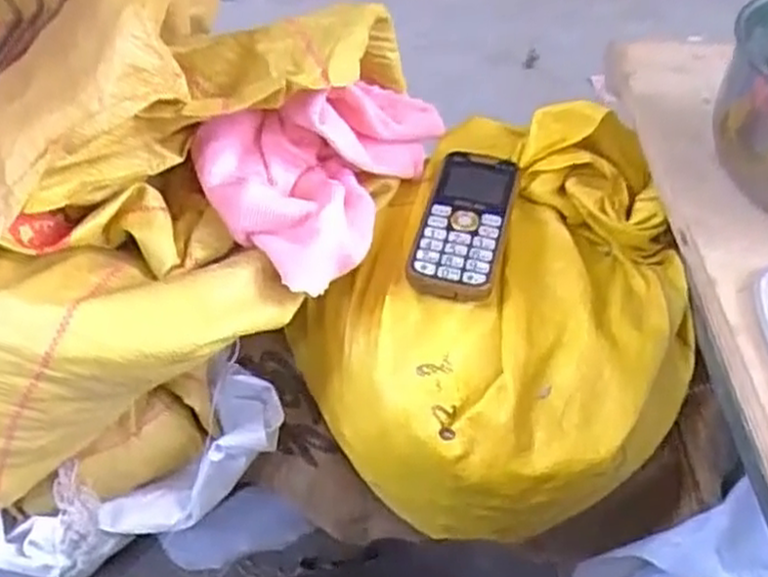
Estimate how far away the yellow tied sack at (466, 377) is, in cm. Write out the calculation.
Edges: (490, 119), (490, 541)
Physical size parallel to the image plane ~ 29.8 cm
Apparent size = 541 - 119 = 422 px
Focal length ~ 760 px
Depth = focal length * physical size / apparent size = 760 * 29.8 / 422 = 53.7 cm
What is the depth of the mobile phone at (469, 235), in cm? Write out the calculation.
Edges: (483, 155), (443, 297)
Physical size parallel to the image plane ~ 10.1 cm
Apparent size = sqrt((483 - 443)**2 + (297 - 155)**2) = 148 px
Depth = focal length * physical size / apparent size = 760 * 10.1 / 148 = 51.9 cm
